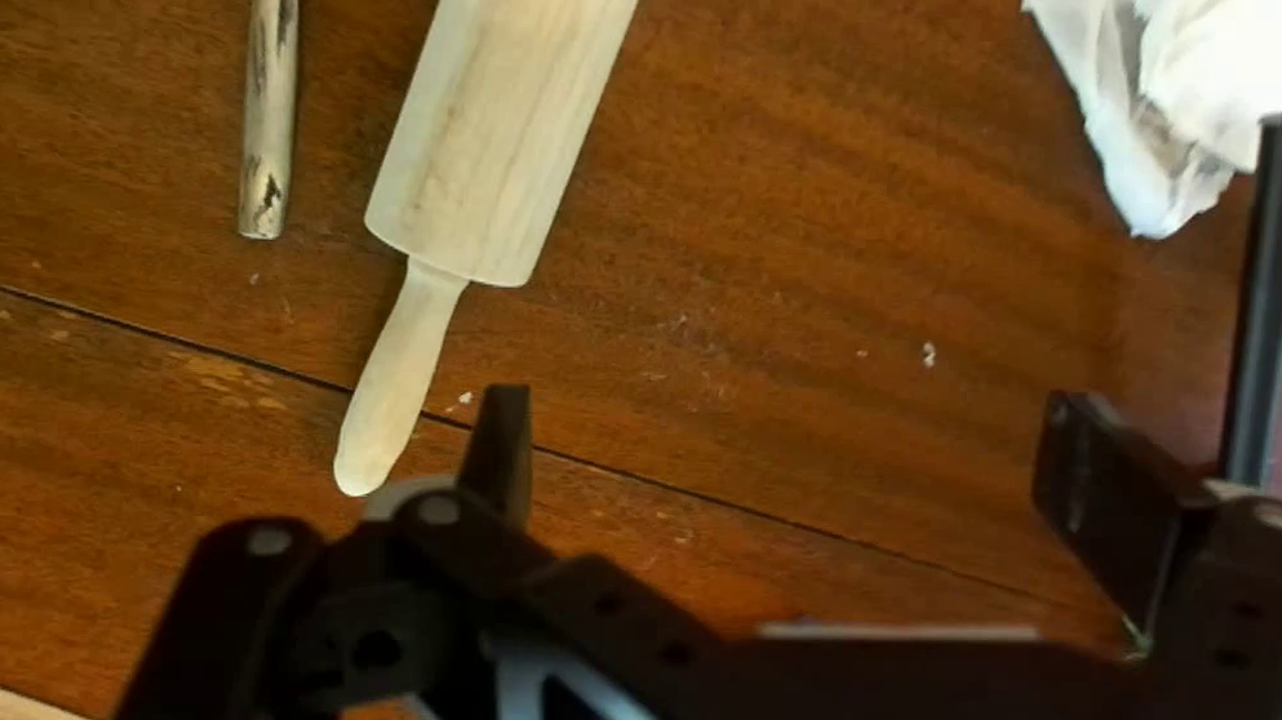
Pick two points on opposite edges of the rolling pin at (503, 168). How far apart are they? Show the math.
Actual size ≈ 6.0 cm
Edges: (395, 126), (564, 192)
Size in the image = √((564 - 395)² + (192 - 126)²) = 181 px
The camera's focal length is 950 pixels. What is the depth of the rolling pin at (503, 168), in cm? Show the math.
Depth = focal length · actual size / size in the image = 950 · 6.0 / 181 = 31.5 cm
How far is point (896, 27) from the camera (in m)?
0.356
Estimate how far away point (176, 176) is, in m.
0.318
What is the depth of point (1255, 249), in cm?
34.8
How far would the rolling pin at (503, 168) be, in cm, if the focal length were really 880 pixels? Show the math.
Depth = focal length · actual size / size in the image = 880 · 6.0 / 181 = 29.2 cm
